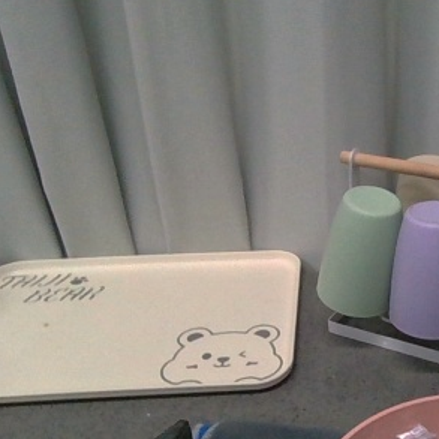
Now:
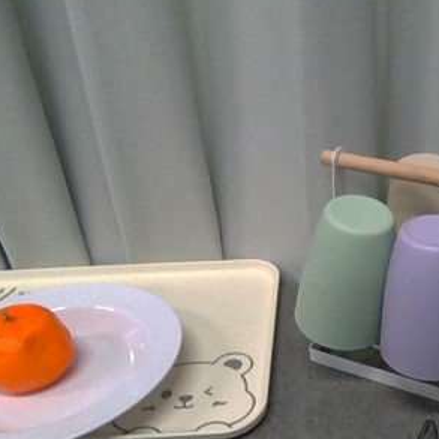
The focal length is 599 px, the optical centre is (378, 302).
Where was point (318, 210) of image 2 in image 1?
[336, 202]
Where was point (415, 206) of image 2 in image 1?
[420, 197]
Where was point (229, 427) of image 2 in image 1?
[261, 381]
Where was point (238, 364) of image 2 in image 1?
[267, 334]
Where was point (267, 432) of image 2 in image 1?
[293, 386]
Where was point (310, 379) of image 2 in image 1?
[329, 346]
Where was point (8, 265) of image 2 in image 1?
[64, 254]
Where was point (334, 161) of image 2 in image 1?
[351, 159]
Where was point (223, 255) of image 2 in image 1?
[252, 246]
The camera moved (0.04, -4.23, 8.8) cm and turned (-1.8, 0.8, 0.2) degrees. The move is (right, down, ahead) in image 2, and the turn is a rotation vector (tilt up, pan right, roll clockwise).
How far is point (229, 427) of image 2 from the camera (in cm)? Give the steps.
In image 1: (261, 381)
Lens distortion: small
With the camera's turn undone = (261, 381) rotated by (1.8, -0.8, -0.2) degrees = (253, 363)
Parallax in y = 363 - 427 = -64 px
Pixels from centre = 363 - 302 = 61 px
Depth = (focal length * move down - pixels from centre * move ahead) / parallax = (599 * (-4.23) - 61 * 8.8) / (-64) = (-2533.77 - 536.8) / (-64) = -3070.57 / (-64) = 48.0 cm
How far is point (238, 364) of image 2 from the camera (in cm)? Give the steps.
In image 1: (267, 334)
Lens distortion: small
With the camera's turn undone = (267, 334) rotated by (1.8, -0.8, -0.2) degrees = (259, 316)
Parallax in y = 316 - 364 = -48 px
Pixels from centre = 316 - 302 = 14 px
Depth = (focal length * move down - pixels from centre * move ahead) / parallax = (599 * (-4.23) - 14 * 8.8) / (-48) = (-2533.77 - 123.2) / (-48) = -2656.97 / (-48) = 55.4 cm
